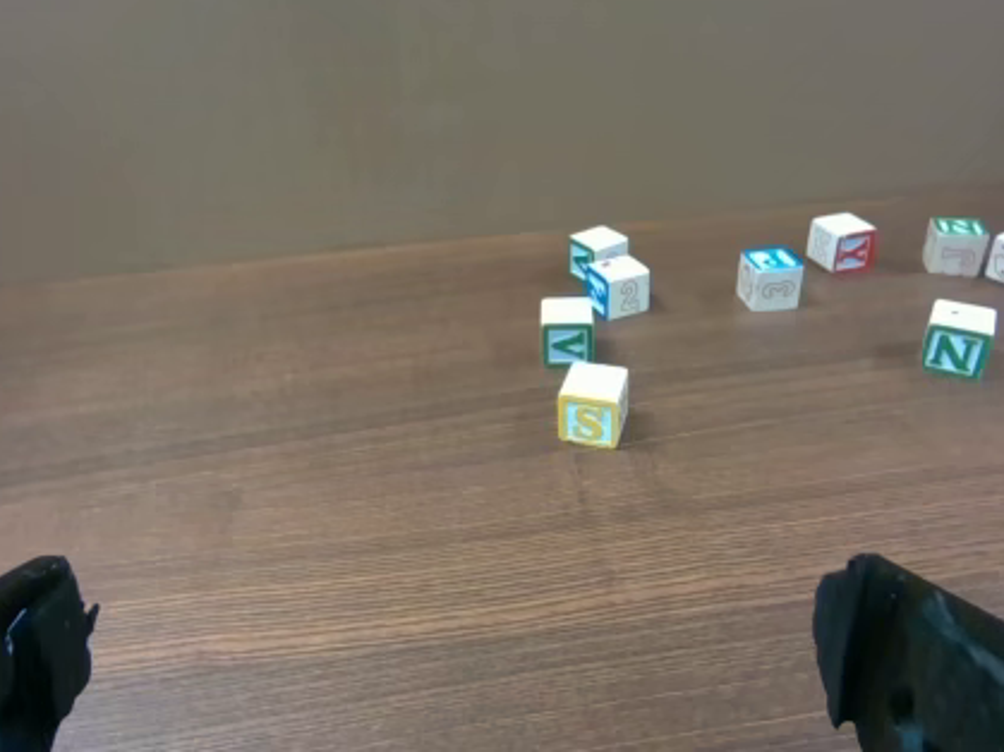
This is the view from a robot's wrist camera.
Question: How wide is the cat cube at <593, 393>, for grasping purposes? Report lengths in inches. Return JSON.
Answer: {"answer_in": 1.3}

